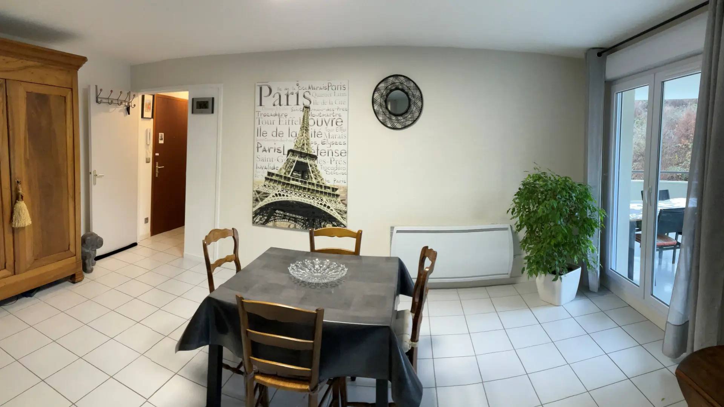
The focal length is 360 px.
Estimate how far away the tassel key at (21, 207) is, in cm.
284.6
